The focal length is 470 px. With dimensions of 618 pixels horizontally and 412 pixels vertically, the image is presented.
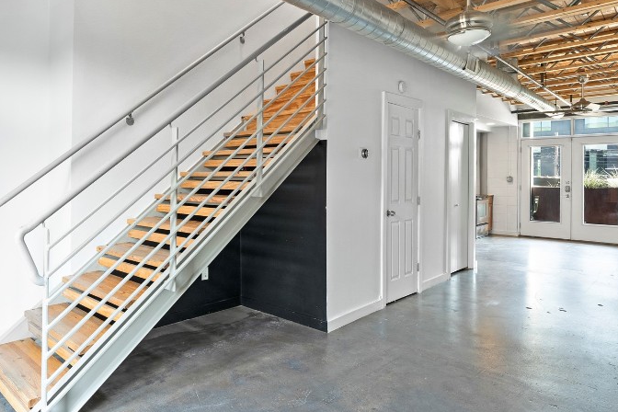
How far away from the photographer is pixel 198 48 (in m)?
4.35

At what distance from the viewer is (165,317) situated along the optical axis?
4261 mm

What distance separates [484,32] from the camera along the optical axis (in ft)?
12.7

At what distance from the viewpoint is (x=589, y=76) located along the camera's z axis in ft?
29.4

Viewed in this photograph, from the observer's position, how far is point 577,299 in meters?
5.98

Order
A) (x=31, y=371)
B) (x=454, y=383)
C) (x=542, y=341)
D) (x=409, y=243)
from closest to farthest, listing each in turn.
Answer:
(x=31, y=371), (x=454, y=383), (x=542, y=341), (x=409, y=243)

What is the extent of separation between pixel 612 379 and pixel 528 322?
50.3 inches

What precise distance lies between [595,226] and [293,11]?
876cm

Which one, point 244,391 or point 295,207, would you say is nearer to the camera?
point 244,391

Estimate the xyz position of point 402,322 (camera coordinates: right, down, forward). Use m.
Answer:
(0.87, 1.11, 4.75)

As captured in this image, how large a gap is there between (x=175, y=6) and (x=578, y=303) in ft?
17.8

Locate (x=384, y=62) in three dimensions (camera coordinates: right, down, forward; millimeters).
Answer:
(788, -1566, 5088)

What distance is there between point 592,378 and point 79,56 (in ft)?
14.9

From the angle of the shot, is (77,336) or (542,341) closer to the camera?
(77,336)

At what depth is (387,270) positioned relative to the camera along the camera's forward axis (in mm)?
5266

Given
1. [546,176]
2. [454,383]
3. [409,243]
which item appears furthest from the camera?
[546,176]

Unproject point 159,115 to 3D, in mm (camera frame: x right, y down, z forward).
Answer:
(-1366, -825, 4034)

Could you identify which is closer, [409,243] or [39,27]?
[39,27]

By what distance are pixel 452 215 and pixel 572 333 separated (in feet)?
7.74

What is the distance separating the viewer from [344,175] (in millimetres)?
4501

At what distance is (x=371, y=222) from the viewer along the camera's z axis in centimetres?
492

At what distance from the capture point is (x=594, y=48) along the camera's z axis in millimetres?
6919

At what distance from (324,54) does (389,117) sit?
125 centimetres
